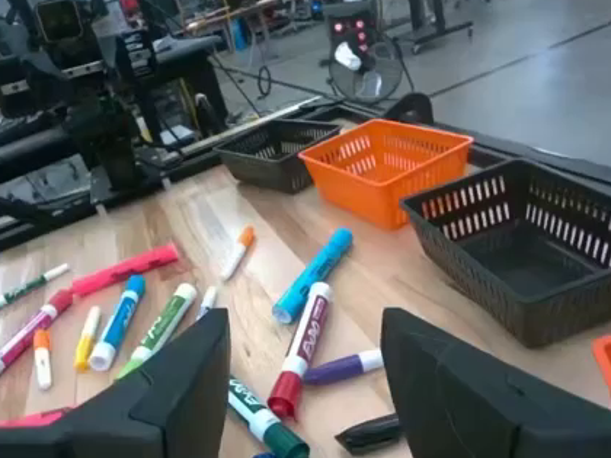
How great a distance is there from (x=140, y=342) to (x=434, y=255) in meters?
0.245

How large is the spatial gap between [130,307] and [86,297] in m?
0.093

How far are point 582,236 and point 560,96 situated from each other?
9.820ft

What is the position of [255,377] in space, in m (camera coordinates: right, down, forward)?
(-0.036, 0.103, 0.324)

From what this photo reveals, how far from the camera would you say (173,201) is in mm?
654

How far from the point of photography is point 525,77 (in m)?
3.346

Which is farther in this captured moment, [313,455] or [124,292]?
[124,292]

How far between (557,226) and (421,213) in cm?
9.9

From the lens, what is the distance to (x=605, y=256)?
1.108 ft

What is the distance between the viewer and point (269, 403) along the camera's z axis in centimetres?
29.1

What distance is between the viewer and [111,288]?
482 millimetres

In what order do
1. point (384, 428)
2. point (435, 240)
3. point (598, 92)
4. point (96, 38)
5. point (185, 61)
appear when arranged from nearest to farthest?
point (384, 428)
point (435, 240)
point (96, 38)
point (185, 61)
point (598, 92)

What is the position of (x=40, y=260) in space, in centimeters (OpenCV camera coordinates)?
(-35.4, 4.2, 59.5)

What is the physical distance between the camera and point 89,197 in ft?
2.302

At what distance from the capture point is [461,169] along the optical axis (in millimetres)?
457

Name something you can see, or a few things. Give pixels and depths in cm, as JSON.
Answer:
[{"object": "markers", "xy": [301, 327], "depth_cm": 33.9}]

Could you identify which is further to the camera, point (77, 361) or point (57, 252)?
point (57, 252)

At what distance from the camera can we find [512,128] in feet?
8.872
